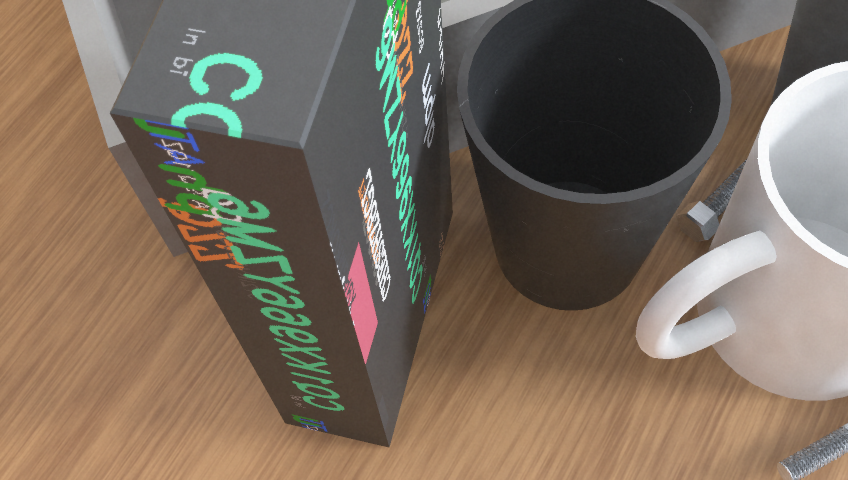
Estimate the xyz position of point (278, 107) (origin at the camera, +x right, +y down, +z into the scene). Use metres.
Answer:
(-0.026, -0.024, 0.183)

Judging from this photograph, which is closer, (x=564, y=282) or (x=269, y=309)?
(x=269, y=309)

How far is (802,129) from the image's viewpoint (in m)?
0.317

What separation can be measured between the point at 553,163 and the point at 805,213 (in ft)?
0.301

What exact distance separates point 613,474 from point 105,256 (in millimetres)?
201

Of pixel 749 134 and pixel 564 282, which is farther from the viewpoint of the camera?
pixel 749 134

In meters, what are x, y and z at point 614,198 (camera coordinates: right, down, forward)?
(0.051, -0.011, 0.273)

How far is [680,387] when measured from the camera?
1.143ft

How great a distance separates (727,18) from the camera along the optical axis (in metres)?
0.394

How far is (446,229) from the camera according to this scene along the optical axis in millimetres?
375

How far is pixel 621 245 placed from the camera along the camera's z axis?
306 millimetres

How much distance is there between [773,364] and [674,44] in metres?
0.107

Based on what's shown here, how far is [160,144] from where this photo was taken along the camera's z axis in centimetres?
19.2

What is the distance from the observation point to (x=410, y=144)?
0.276 m

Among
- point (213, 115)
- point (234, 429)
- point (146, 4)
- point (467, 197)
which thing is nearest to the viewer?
point (213, 115)

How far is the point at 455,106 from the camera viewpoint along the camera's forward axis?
1.218ft

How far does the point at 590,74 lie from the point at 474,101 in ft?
0.170
